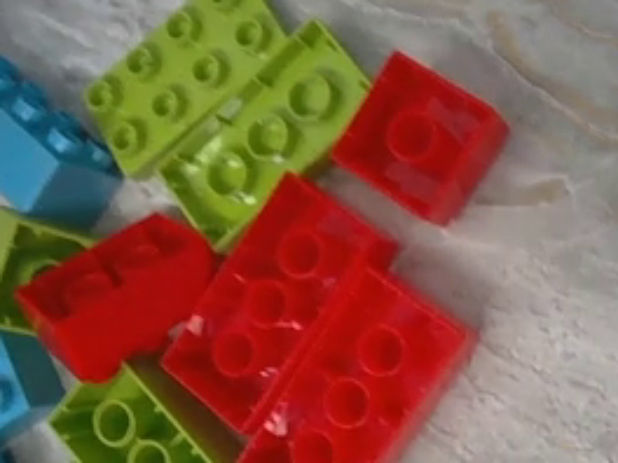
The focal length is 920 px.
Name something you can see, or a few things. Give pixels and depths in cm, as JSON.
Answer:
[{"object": "red bricks", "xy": [319, 349], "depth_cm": 23.3}]

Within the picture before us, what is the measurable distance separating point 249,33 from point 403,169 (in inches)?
2.55

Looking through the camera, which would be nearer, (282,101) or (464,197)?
(464,197)

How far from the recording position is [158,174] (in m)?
0.269

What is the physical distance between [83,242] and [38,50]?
0.074 m

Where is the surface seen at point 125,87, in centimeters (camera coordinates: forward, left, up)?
(28.0, 5.4, 4.2)

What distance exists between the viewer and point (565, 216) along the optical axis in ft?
0.767

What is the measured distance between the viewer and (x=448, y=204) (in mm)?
231

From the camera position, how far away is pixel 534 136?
24.0 cm

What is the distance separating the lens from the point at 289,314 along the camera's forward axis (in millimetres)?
239

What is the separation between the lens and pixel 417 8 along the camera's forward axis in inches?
10.11

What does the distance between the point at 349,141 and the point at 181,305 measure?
0.065 meters

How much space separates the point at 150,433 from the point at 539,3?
6.22 inches

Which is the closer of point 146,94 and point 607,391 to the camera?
point 607,391

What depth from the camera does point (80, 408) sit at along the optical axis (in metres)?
0.266

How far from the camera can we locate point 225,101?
0.266m

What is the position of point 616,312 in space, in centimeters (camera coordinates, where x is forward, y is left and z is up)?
(22.6, -7.8, -2.0)

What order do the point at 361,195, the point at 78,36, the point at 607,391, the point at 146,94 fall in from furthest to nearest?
the point at 78,36 → the point at 146,94 → the point at 361,195 → the point at 607,391
